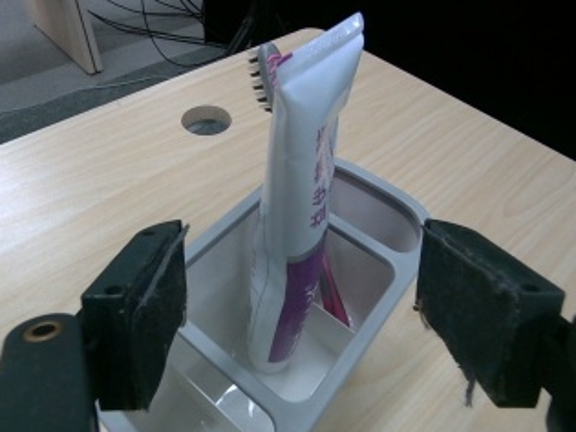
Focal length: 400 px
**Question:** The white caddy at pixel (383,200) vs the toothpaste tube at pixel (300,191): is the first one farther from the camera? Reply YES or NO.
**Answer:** YES

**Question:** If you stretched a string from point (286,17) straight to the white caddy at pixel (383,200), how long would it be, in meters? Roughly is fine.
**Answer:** Best guess: 1.23 meters.

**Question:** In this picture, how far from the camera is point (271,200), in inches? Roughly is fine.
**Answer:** About 5 inches.

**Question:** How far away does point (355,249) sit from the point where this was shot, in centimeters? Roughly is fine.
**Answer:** Its depth is about 18 centimeters.

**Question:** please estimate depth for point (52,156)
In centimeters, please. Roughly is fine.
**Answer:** I'd estimate 34 centimeters.

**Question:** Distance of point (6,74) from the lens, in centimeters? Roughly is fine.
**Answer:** The camera is 144 centimeters from point (6,74).

